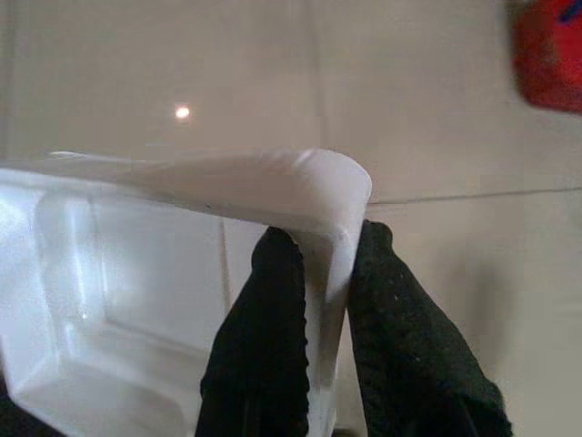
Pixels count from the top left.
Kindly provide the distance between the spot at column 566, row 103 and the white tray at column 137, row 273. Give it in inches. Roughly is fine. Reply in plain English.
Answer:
Somewhere around 31 inches.
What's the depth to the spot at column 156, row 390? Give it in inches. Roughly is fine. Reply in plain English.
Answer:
Its depth is about 8 inches.
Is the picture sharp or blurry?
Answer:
It is somewhat blurry and grainy, with soft edges on many things.
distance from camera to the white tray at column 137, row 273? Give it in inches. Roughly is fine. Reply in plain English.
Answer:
That's 8 inches.
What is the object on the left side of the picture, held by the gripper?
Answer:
A white plastic container
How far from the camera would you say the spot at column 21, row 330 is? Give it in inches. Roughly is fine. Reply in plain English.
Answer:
The depth is 8 inches.
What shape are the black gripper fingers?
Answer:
They are long and taper to narrow, rounded tips.
